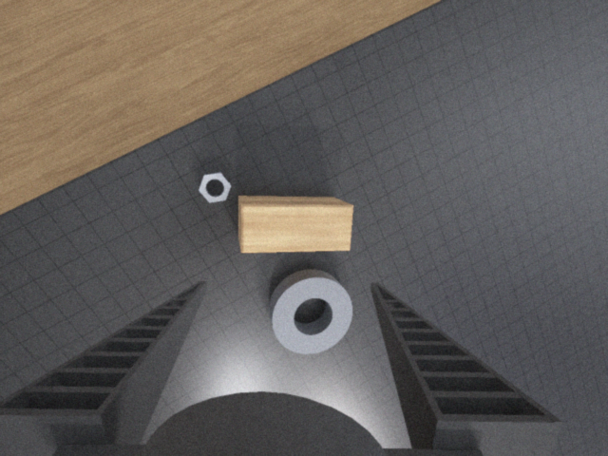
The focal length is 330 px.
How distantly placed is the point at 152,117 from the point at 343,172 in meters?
0.900

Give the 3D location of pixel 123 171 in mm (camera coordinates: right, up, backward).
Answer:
(-123, 38, -224)

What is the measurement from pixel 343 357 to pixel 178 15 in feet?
3.379

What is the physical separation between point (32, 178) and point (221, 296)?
0.993 m

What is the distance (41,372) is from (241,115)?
237mm

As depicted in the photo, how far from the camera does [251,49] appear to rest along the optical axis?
99.1 cm

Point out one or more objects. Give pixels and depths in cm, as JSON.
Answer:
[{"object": "nut", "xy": [215, 197], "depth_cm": 23.2}, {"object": "block", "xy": [294, 223], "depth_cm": 21.5}]

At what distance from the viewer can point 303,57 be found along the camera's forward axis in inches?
40.56

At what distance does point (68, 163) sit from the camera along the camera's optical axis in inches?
37.24

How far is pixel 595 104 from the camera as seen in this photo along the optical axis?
302 millimetres

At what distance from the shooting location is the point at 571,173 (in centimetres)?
31.3

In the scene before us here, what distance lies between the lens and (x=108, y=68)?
918 mm

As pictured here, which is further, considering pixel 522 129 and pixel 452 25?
pixel 522 129

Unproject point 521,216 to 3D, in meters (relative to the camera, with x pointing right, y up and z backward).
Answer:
(0.204, 0.011, -0.310)

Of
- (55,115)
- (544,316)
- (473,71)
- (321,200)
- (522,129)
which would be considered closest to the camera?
(321,200)

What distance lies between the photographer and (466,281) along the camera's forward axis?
31.3 centimetres

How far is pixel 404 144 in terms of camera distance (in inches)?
10.52

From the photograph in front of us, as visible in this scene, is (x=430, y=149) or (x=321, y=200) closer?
(x=321, y=200)
